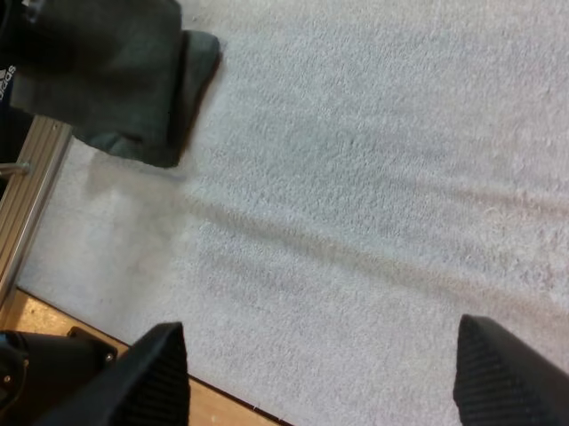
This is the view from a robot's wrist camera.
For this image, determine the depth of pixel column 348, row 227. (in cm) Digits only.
41.7
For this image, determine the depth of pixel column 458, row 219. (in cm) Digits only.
37.4
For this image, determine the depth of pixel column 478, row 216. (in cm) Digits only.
36.9
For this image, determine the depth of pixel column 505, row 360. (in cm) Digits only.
9.3
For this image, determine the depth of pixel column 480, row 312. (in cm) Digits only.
34.8
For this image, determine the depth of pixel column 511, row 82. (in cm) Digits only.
38.8
